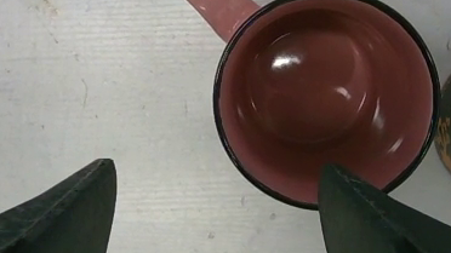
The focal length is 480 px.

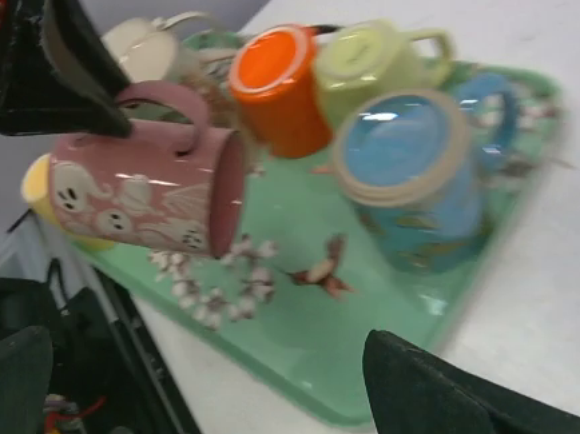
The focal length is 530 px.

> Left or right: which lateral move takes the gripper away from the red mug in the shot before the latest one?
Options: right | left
left
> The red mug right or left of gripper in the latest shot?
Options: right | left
left
